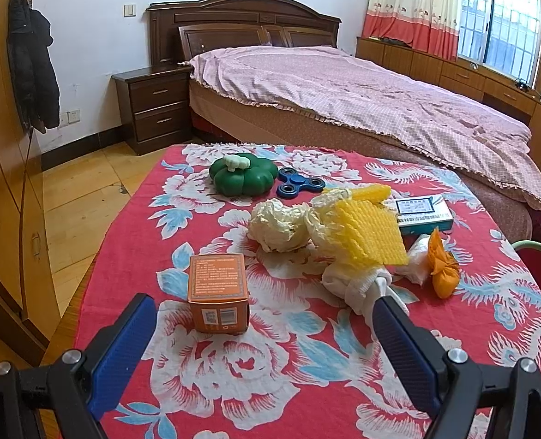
Who is nearer to the camera, the teal-white box at (424,211) or the orange box at (219,292)?
=> The orange box.
Who is nearer to the camera, the red floral cloth at (269,375) or the blue fidget spinner at (299,182)?
=> The red floral cloth.
Who is nearer to the camera, the orange knotted bag at (443,265) or pixel (408,380)?
=> Pixel (408,380).
Who is nearer to the camera, pixel (47,138) or pixel (127,219)?
=> Pixel (127,219).
Who is nearer to the camera, pixel (386,212) or pixel (81,180)?
=> Pixel (386,212).
the depth at pixel (357,84) in meters?
=> 1.460m.
Estimate the true distance between pixel (408,380) and the orange box at (219,292). In meters, please.
=> 0.149m.
